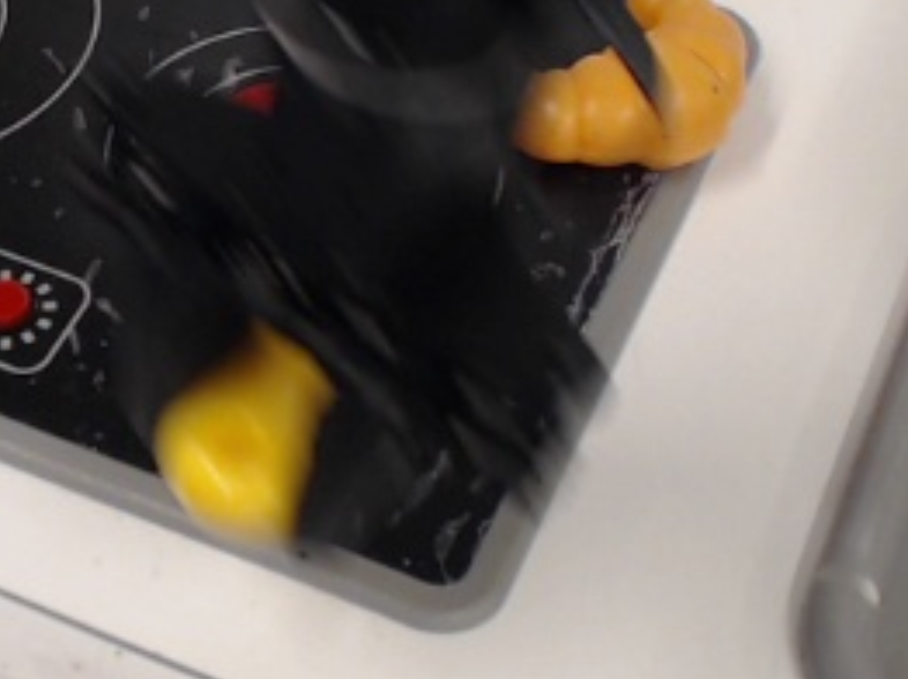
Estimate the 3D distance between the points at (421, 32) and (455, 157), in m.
0.041
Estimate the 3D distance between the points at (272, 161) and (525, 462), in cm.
6.4
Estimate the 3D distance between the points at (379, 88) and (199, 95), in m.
0.063
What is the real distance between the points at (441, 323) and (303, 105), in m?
0.041
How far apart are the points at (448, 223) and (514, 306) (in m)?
0.020
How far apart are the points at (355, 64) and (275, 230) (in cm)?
4.6
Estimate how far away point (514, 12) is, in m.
0.322
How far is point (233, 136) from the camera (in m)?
0.360
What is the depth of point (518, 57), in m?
0.337
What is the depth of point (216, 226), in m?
0.369
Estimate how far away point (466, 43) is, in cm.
31.4
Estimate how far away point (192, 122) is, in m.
0.361
